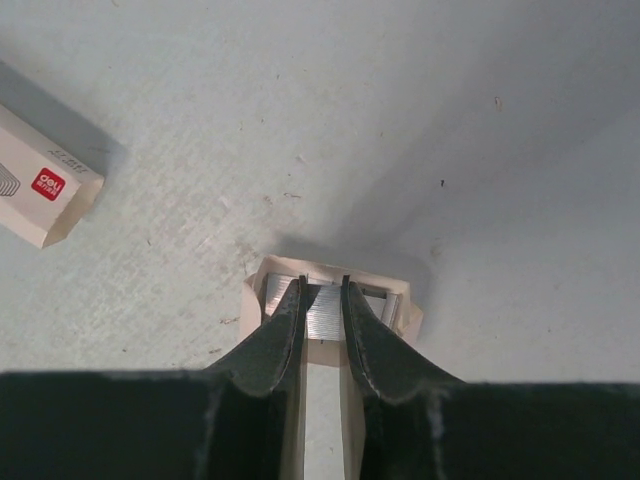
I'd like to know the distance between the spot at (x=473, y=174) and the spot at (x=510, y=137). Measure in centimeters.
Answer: 1.6 centimeters.
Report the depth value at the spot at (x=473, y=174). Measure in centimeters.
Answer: 14.3 centimeters.
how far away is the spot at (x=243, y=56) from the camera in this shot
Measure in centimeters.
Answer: 13.5 centimeters.
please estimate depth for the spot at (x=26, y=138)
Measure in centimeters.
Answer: 14.1 centimeters.
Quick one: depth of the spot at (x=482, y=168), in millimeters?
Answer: 141 millimeters.
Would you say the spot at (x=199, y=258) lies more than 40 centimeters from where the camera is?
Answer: No.
